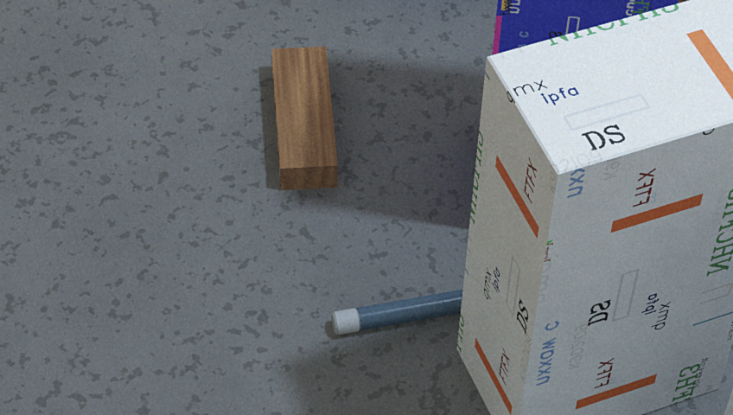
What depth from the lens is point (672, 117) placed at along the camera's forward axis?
0.624 metres

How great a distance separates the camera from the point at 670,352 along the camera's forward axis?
731 millimetres

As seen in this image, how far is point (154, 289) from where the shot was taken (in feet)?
2.623

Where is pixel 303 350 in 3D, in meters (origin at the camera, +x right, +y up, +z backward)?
(-0.027, -0.061, -0.780)

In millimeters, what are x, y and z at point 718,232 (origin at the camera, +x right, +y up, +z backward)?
(131, -9, -675)

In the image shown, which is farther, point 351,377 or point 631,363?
point 351,377

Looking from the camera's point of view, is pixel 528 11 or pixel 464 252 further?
pixel 464 252

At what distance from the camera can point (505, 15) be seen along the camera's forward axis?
28.26 inches

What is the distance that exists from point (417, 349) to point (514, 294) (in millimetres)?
105

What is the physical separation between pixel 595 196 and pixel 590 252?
0.033 m

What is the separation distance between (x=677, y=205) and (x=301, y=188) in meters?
0.234

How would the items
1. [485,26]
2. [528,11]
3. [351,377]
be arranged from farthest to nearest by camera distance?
[485,26] > [351,377] > [528,11]

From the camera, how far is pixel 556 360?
701 millimetres

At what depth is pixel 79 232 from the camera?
0.819 metres

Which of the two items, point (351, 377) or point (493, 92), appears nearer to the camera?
point (493, 92)

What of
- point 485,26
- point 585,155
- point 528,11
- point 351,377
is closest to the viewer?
point 585,155

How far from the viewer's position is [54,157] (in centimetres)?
84.6

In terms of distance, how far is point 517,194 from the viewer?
0.652 metres

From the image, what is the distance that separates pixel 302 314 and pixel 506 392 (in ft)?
0.352

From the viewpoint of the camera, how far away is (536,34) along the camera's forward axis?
724 mm

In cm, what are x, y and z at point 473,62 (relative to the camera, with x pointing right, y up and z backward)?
(5.2, 7.1, -89.0)

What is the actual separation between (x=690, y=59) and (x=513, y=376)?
0.151 meters

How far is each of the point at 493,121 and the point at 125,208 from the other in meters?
0.236
